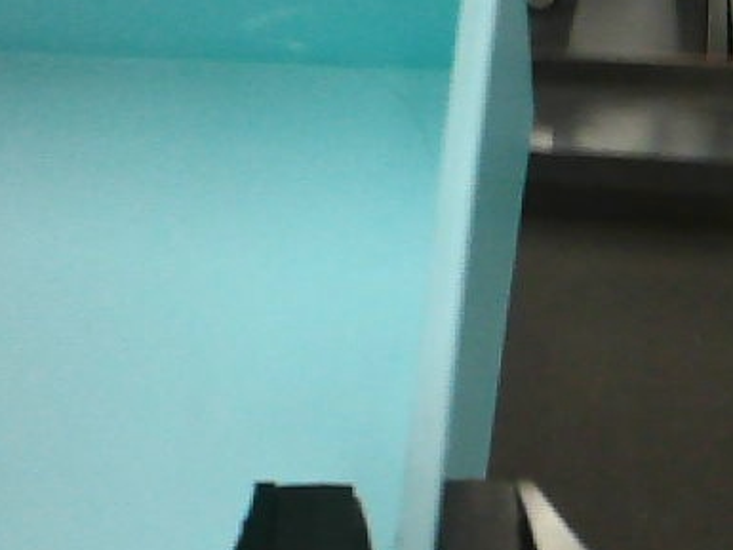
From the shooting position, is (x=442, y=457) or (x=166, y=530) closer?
(x=442, y=457)

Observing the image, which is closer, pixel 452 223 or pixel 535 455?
pixel 452 223

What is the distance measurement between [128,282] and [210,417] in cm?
4.1

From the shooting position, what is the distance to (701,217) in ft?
2.630

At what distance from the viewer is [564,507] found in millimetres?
643

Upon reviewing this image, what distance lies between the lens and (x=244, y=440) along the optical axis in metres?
0.204

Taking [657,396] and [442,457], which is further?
[657,396]

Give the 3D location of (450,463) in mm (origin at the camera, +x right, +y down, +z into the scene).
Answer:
(11, 24, 119)

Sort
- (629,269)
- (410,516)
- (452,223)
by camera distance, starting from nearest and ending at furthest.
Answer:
1. (410,516)
2. (452,223)
3. (629,269)

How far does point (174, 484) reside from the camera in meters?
0.205

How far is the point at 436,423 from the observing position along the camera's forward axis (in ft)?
0.376

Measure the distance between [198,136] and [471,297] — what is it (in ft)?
0.425

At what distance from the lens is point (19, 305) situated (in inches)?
8.91

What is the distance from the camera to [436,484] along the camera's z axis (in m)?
0.108

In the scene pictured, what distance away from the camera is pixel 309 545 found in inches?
3.91

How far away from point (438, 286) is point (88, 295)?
12.6cm

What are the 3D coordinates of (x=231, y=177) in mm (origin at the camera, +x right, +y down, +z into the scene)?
(-34, -24, 236)

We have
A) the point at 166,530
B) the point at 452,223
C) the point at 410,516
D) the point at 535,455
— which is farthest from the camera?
the point at 535,455

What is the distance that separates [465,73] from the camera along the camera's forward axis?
13.1 centimetres

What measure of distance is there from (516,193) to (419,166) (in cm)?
3.2

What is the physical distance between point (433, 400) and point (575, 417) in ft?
1.990

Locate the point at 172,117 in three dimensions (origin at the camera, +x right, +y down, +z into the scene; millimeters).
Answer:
(-51, -42, 250)

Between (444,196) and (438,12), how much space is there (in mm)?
122
